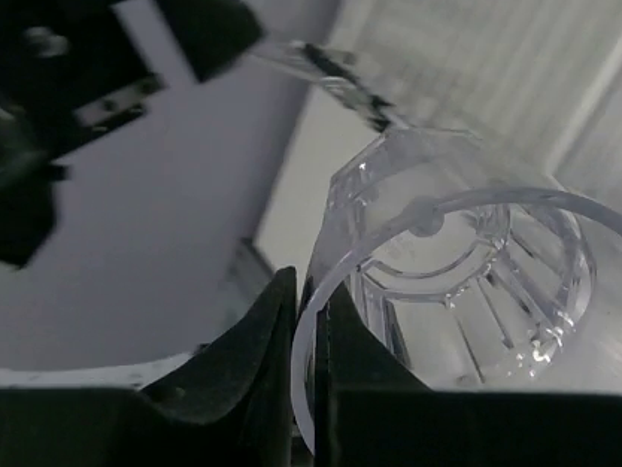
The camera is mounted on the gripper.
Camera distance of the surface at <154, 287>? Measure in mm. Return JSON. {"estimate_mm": 875}
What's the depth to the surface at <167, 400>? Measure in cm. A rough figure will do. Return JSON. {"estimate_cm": 7}
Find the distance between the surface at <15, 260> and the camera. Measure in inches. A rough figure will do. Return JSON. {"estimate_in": 15}
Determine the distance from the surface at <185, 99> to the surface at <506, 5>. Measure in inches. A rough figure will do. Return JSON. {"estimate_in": 17}
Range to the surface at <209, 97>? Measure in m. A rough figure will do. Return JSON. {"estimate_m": 0.78}
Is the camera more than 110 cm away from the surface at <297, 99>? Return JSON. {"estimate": false}
